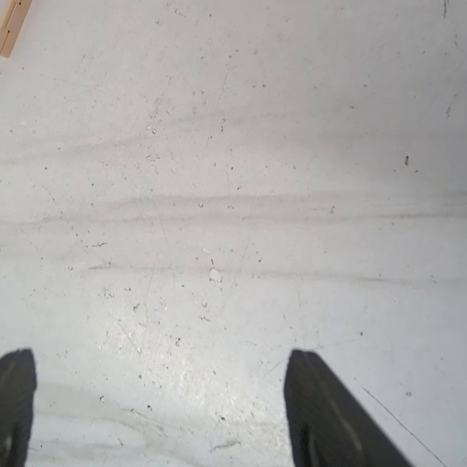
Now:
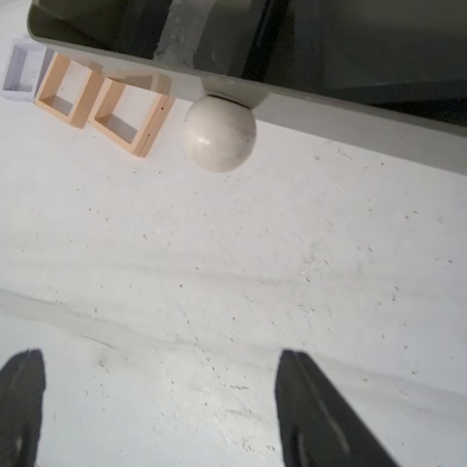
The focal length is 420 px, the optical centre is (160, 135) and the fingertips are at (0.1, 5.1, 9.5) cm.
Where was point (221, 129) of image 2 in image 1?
out of view
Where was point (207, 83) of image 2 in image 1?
out of view
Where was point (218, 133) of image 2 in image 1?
out of view
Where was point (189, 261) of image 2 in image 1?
[52, 144]
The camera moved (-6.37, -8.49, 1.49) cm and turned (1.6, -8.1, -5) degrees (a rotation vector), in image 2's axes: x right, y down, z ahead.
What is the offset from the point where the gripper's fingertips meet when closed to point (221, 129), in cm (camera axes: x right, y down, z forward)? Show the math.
Match in image 1: out of view, so can't triangulate
Depth ≈ 14.9 cm
Right of the camera = (x - centre x) * depth / focal length = (221 - 160) * 14.9 / 420 = 2.2 cm
Down from the camera = (y - centre y) * depth / focal length = (129 - 135) * 14.9 / 420 = -0.2 cm
From the fingertips = (right, down, depth) - fingertips = (2.2, -0.2, 14.9) - (0.1, 5.1, 9.5) = (2.1, -5.3, 5.4) cm
Is that point where the fingertips would close? no
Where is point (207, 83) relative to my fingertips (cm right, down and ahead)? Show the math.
Match in image 1: out of view, so can't triangulate
Depth ≈ 14.6 cm
Right of the camera = (x - centre x) * depth / focal length = (207 - 160) * 14.6 / 420 = 1.6 cm
Down from the camera = (y - centre y) * depth / focal length = (83 - 135) * 14.6 / 420 = -1.8 cm
From the fingertips = (right, down, depth) - fingertips = (1.6, -1.8, 14.6) - (0.1, 5.1, 9.5) = (1.5, -6.9, 5.1) cm
Is that point where the fingertips would close? no
